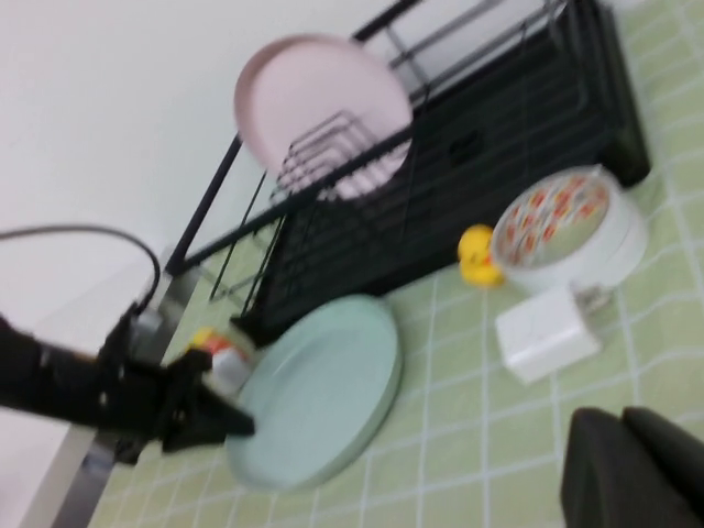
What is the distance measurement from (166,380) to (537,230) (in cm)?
30.8

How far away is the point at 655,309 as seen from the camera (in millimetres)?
388

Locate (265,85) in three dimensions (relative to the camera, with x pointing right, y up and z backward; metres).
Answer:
(-0.084, 0.195, -0.673)

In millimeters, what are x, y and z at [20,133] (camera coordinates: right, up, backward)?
(-438, 193, -896)

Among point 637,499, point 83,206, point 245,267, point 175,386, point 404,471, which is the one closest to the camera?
point 637,499

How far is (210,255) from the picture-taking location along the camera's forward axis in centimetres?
62.7

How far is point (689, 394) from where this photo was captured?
34.5 centimetres

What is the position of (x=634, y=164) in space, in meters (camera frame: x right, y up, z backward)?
(0.195, 0.078, -0.461)

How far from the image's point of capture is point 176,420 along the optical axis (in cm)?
52.8

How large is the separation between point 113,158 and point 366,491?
644 millimetres

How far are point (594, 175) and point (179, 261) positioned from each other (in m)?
0.401

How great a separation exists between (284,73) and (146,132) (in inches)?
11.32

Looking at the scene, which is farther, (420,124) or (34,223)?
(34,223)

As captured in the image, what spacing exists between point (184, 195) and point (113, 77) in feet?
0.603

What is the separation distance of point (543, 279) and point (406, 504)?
6.50 inches

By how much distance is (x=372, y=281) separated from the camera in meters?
0.575

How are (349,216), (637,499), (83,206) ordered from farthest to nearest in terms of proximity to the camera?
(83,206)
(349,216)
(637,499)

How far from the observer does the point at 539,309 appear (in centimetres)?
41.2

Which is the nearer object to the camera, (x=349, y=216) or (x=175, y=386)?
(x=175, y=386)

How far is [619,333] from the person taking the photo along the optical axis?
0.394 metres

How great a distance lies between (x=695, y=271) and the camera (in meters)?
0.386

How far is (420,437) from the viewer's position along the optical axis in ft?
1.457

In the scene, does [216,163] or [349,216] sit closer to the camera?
[349,216]
